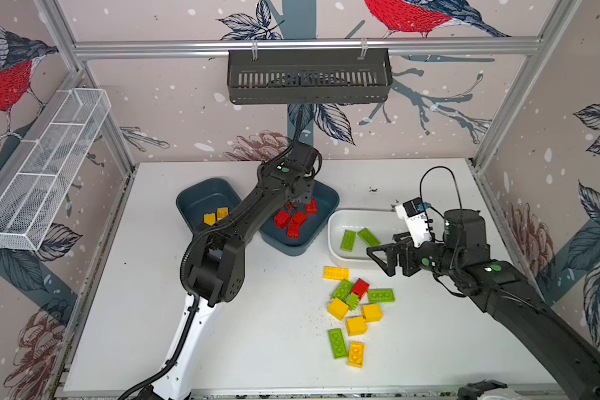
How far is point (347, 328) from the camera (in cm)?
87.5
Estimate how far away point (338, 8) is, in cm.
92.6
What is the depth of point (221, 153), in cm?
126.9
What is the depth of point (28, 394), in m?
0.794
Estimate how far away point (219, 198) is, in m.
1.145
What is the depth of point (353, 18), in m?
0.941
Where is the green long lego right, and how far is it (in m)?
(376, 296), 0.935 m
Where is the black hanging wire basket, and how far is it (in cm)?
(363, 74), 97.4 cm
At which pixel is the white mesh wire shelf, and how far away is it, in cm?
(44, 178), 78.8 cm
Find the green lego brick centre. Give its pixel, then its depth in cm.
(342, 291), 94.1 cm
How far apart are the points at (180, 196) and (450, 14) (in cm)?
88.0
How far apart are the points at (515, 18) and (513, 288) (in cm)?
73.1
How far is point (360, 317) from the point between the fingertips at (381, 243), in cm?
19.7
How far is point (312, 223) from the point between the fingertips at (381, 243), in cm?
25.4
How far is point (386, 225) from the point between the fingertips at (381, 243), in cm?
25.8
